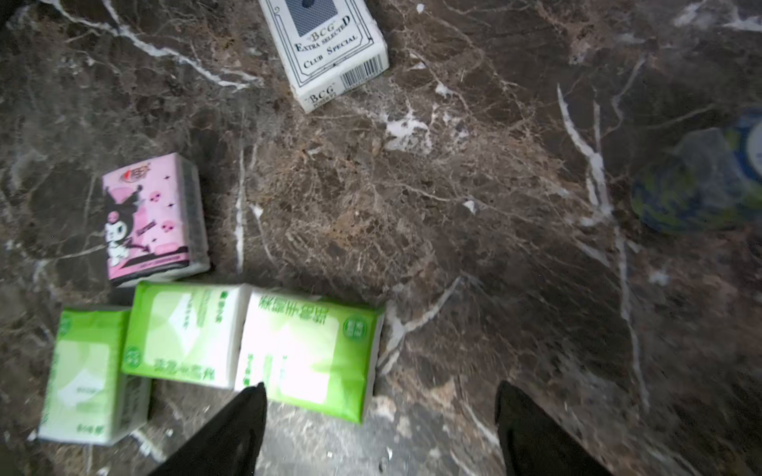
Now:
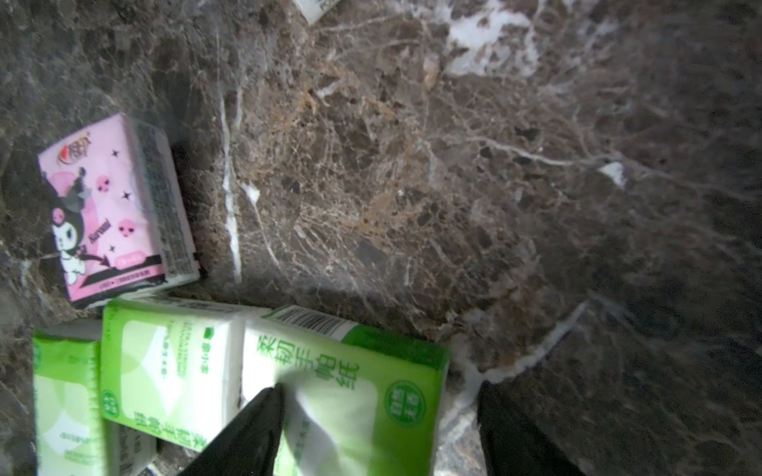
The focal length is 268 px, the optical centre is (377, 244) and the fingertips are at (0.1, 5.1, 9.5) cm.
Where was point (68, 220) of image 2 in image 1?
[121, 220]
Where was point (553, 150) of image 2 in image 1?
[440, 193]
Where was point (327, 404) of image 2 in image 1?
[306, 336]
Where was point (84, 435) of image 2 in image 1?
[99, 387]
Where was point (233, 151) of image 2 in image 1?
[246, 183]
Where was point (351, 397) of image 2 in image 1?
[321, 329]
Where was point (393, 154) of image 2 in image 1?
[353, 190]
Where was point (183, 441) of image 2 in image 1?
[193, 376]
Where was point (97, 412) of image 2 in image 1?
[115, 367]
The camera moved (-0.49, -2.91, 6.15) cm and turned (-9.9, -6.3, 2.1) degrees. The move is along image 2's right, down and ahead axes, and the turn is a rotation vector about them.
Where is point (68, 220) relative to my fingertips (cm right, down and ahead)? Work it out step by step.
Match in image 1: (121, 220)
Lens distortion: small
With the camera's turn undone = (121, 220) rotated by (9.9, 6.3, -2.1) degrees = (165, 185)
Disparity in x = 165 - 68 = 97 px
Pixels from centre = 165 - 377 = -212 px
Depth = (focal length × move right - pixels from centre × move ahead) / disparity = (268 × (-0.49) - (-212) × 6.15) / 97 = (-131.32 - (-1303.8)) / 97 = 1172.48 / 97 = 12.1 cm
Right of the camera = (x - centre x) × depth / focal length = (68 - 377) × 12.1 / 268 = -14.0 cm
Down from the camera = (y - centre y) × depth / focal length = (220 - 244) × 12.1 / 268 = -1.1 cm
From the fingertips = (right, down, depth) - fingertips = (-14.0, -1.1, 12.1) - (0.1, 5.1, 9.5) = (-14.1, -6.2, 2.6) cm
Would the fingertips close on that exact spot? no
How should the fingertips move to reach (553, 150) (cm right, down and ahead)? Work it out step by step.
Match in image 1: (440, 193)
Lens distortion: small
With the camera's turn undone = (440, 193) rotated by (9.9, 6.3, -2.1) degrees = (473, 137)
Disparity in x = 473 - 553 = -80 px
Pixels from centre = 473 - 377 = 96 px
Depth = (focal length × move right - pixels from centre × move ahead) / disparity = (268 × (-0.49) - 96 × 6.15) / (-80) = (-131.32 - 590.4) / (-80) = -721.72 / (-80) = 9.0 cm
Right of the camera ≈ 5.9 cm
Down from the camera ≈ -3.0 cm
From the fingertips = (right, down, depth) - fingertips = (5.9, -3.0, 9.0) - (0.1, 5.1, 9.5) = (5.8, -8.1, -0.5) cm
Would the fingertips close on that exact spot? no
